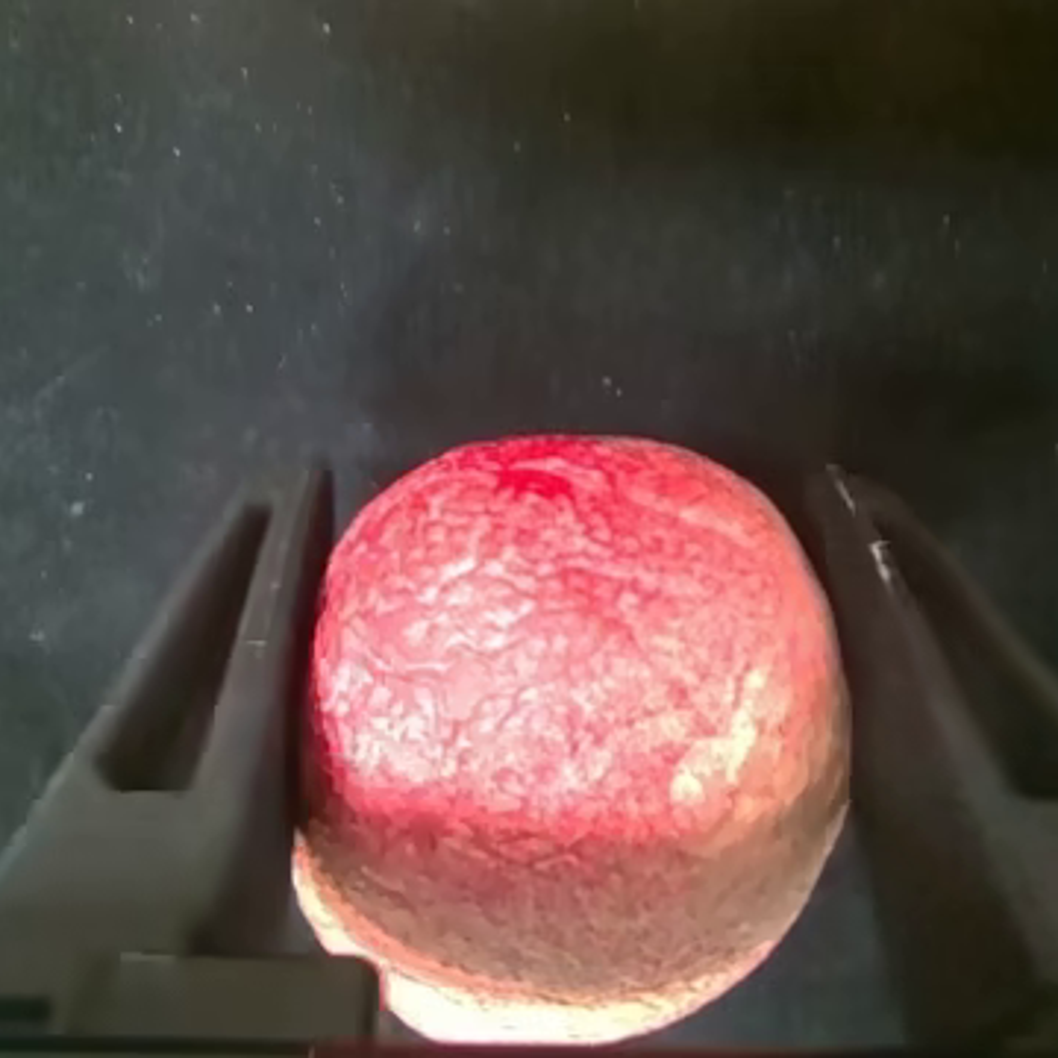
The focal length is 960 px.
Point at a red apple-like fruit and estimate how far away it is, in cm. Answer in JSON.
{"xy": [574, 736], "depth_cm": 9.0}
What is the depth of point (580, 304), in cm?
12.3
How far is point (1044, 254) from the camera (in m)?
0.119
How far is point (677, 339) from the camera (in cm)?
12.5
